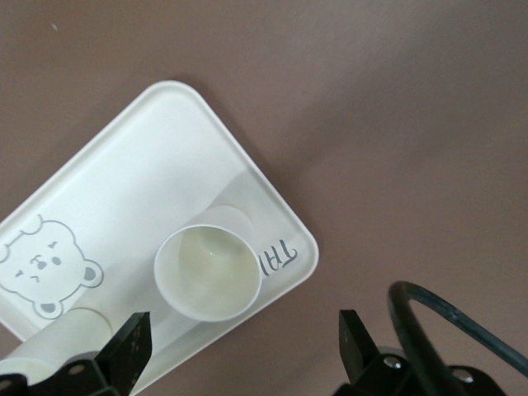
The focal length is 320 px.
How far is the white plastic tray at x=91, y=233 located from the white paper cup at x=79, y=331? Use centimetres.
8.7 cm

